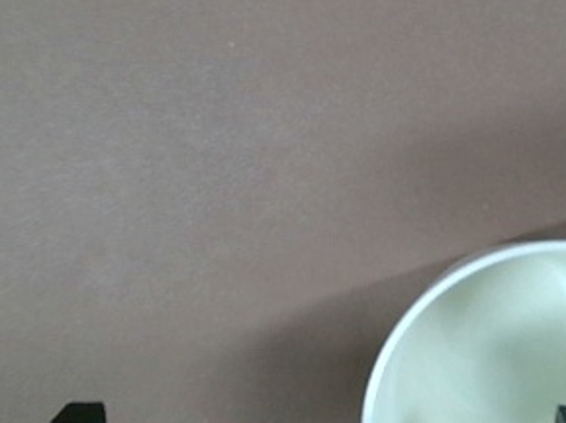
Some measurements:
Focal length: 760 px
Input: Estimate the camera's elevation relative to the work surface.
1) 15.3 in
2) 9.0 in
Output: 2
